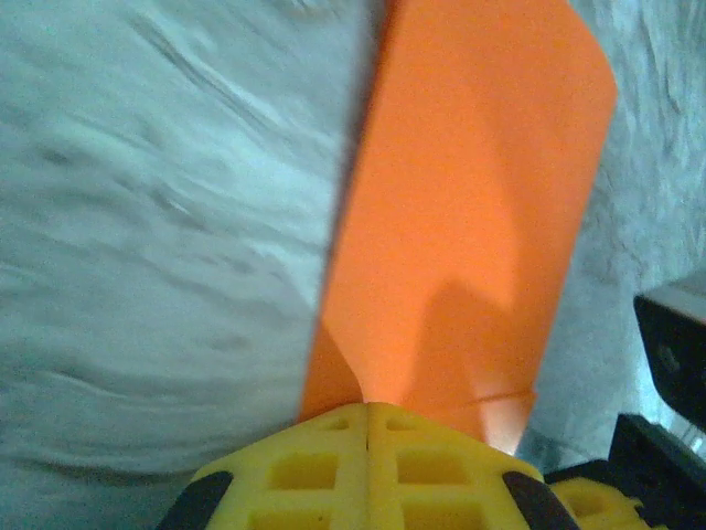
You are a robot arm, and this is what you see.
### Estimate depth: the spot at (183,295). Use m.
It's roughly 0.062 m from the lens.

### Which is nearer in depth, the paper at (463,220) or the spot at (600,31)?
That's the paper at (463,220).

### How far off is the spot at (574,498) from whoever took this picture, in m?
I'd estimate 0.137 m.

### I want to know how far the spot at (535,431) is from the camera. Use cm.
That's 16.5 cm.

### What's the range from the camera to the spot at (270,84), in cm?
Its depth is about 6.5 cm.

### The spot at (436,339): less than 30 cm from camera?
yes

